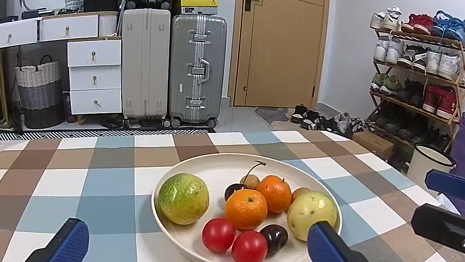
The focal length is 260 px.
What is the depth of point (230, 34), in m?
2.065
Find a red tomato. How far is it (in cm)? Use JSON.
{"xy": [218, 234], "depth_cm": 21.0}
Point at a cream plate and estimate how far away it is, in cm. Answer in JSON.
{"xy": [220, 170], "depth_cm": 33.9}
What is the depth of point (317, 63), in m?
2.289
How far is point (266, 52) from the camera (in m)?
2.175
